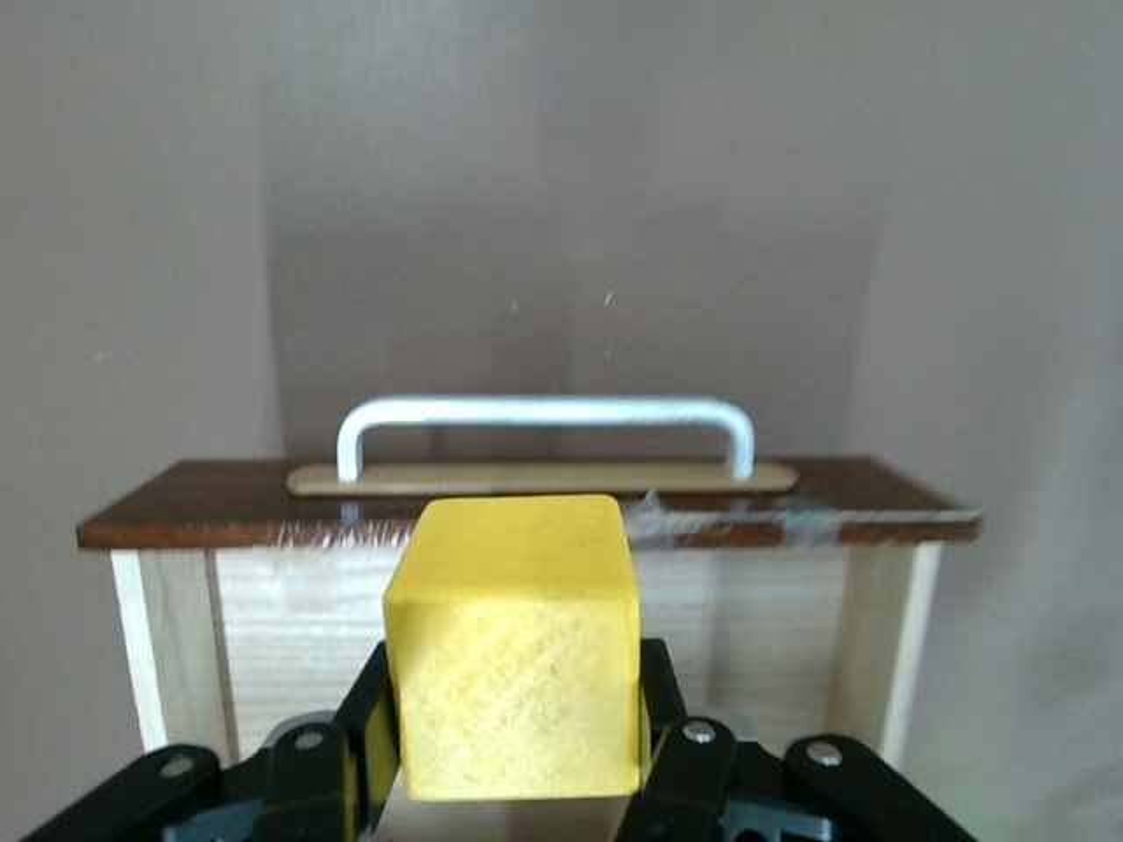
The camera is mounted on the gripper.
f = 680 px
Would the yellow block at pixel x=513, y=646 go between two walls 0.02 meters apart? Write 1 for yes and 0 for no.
0
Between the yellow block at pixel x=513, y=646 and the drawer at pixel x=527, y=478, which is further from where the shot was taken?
drawer
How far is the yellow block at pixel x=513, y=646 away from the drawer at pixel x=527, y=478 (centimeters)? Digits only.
14.1
